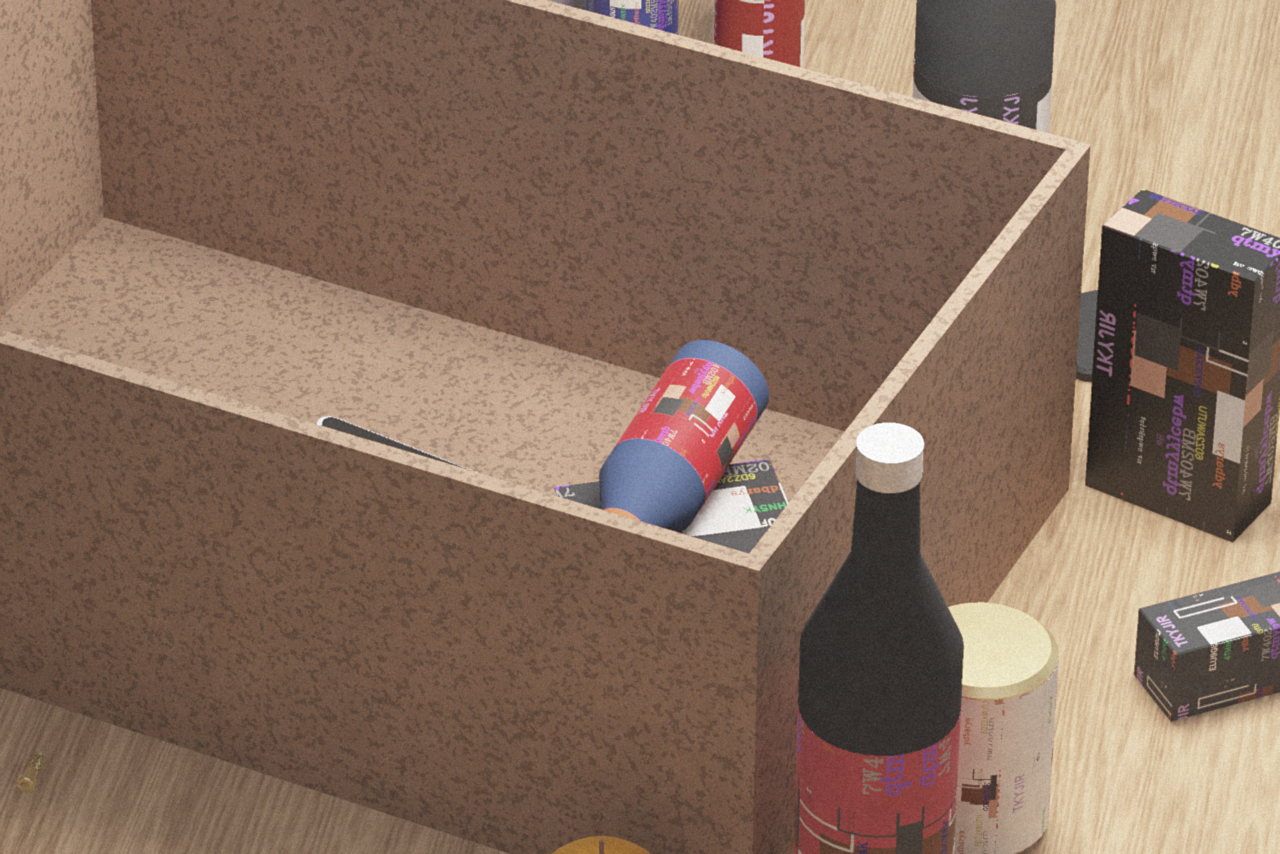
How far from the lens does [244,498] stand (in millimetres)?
2727

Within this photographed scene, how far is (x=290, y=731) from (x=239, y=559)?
10.2cm

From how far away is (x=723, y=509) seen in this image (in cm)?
296.6

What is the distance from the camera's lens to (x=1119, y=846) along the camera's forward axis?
109.63 inches

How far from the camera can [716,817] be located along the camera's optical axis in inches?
106.29

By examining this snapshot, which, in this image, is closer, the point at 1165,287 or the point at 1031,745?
the point at 1031,745

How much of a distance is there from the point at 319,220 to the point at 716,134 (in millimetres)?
274

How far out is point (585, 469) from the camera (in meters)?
3.029

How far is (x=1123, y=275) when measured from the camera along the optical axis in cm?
293.4

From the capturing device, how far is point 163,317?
314.1 cm

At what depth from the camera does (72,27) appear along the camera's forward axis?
3125mm

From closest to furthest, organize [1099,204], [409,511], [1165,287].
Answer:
[409,511]
[1165,287]
[1099,204]

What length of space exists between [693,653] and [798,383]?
1.413 feet

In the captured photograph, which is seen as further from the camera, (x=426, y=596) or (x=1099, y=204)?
(x=1099, y=204)

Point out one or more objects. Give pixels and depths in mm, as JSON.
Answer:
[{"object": "bottle", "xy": [880, 678], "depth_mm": 2581}, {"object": "box", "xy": [1186, 365], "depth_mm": 2940}]

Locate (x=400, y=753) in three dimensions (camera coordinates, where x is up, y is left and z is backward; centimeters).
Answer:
(-16.0, 11.7, -277.4)

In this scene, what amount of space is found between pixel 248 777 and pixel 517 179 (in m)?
0.414

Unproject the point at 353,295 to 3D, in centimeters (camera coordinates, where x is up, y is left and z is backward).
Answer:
(7.3, 16.0, -316.0)
